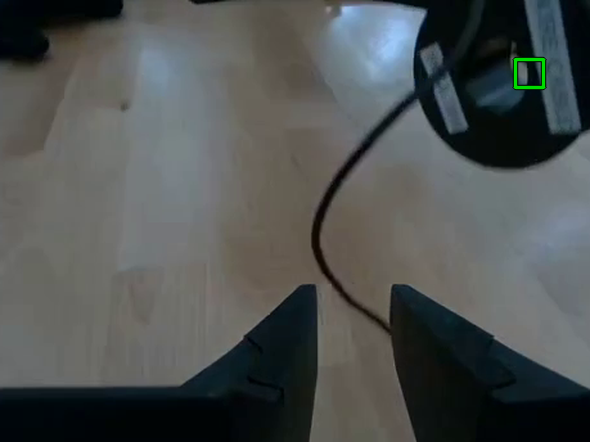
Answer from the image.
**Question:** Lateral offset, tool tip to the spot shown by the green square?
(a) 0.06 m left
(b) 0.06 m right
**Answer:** b

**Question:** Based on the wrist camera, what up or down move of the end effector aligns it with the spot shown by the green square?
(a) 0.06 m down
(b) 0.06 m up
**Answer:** b

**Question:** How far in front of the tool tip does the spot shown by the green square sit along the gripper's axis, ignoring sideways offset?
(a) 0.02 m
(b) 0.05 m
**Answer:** b

